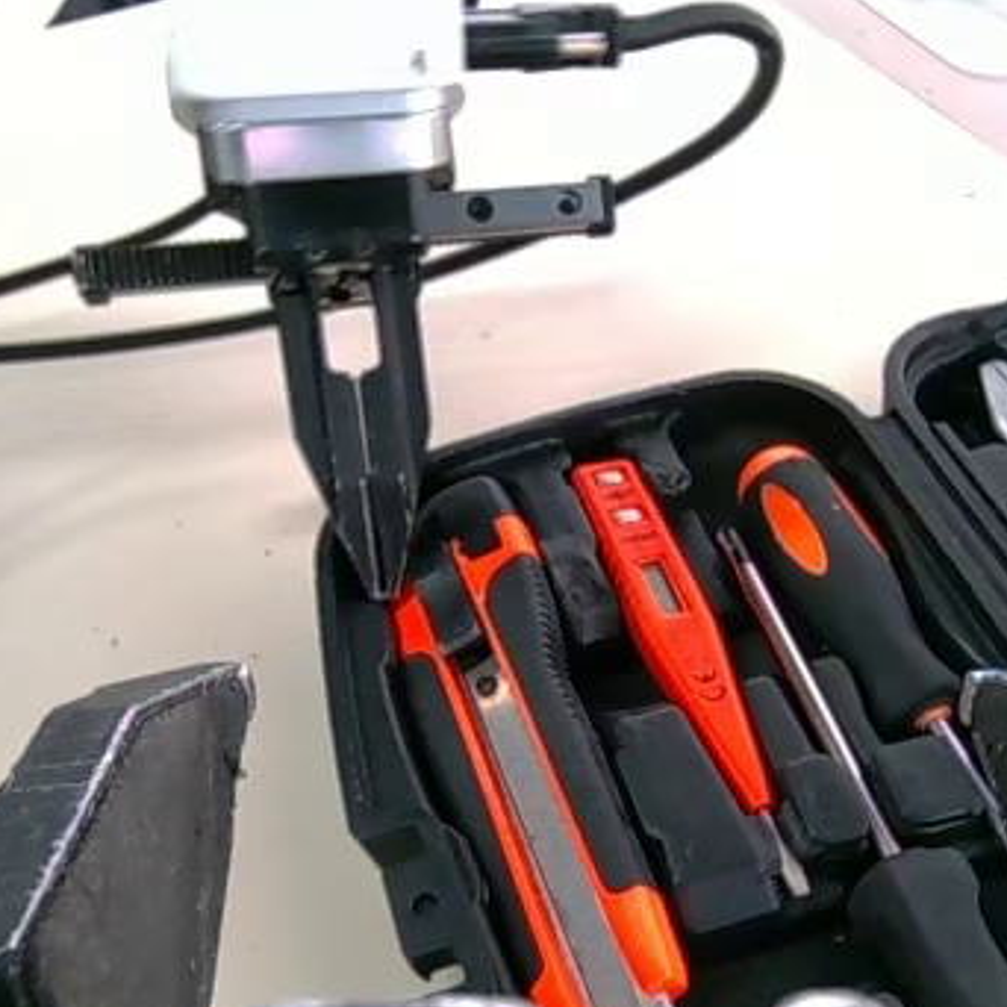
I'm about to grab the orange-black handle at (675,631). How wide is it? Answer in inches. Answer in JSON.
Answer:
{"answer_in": 0.7}
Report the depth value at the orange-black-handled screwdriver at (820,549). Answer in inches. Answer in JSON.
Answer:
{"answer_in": 10.5}
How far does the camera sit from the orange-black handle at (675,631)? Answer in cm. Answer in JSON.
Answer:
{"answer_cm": 25.9}
